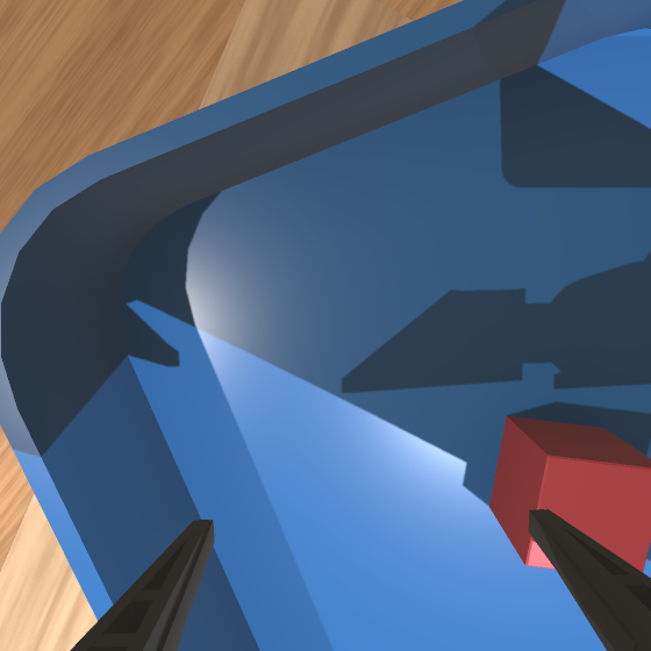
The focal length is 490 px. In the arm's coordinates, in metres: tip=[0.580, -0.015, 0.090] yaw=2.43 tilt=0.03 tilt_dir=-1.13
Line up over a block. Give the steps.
Block: at (573, 487)
Where the gripper would land: (355, 413)
Gap right in the image ≈ 0.066 m
Gap up in the image ≈ -0.013 m
Image right, in the arm's axes = (cos(yaw), sin(yaw)) = (cos(2.43), sin(2.43)) = (-0.757, 0.653)
Image up, in the arm's axes = (-sin(yaw), cos(yaw)) = (-0.653, -0.757)
Move = gap right · image right + gap up · image up = 0.066 · (-0.757, 0.653) + (-0.013) · (-0.653, -0.757) = (-0.041, 0.053) m
New position = tip + move = (0.580, -0.015) + (-0.041, 0.053) = (0.539, 0.038) m
Length of the move = √((-0.041)² + 0.053²) = 0.067 m
Already lined up (within 0.02 m)? 0.067 ≥ 0.02, so no
